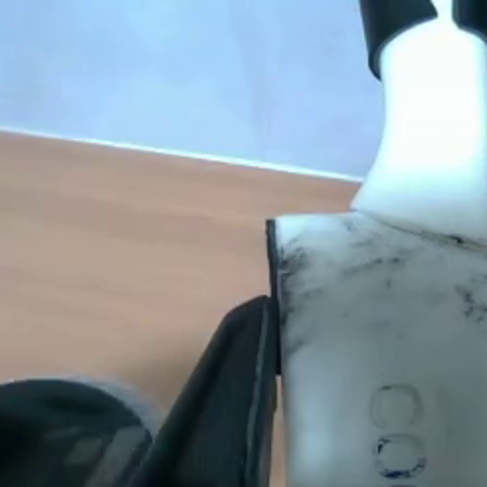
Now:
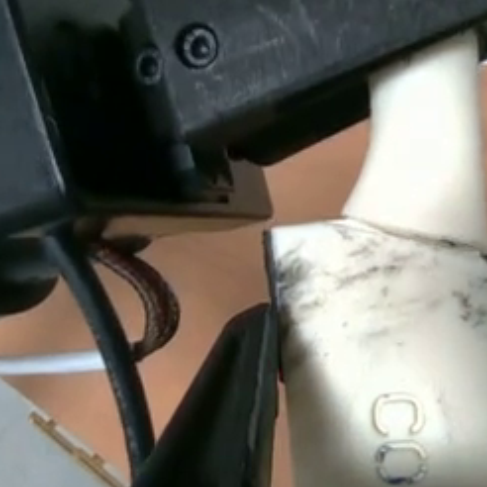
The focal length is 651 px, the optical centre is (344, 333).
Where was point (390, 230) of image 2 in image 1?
moved
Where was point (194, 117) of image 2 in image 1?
out of view
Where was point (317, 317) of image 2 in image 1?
moved
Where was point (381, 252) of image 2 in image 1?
moved
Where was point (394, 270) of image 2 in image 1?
moved
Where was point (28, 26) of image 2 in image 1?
out of view
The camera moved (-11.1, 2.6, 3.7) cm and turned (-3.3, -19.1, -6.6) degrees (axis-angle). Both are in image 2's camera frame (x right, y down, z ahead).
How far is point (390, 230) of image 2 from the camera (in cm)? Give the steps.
In image 1: it moved, so can't triangulate
Depth ≈ 12.6 cm
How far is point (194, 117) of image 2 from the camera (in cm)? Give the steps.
In image 1: out of view, so can't triangulate
Depth ≈ 12.2 cm
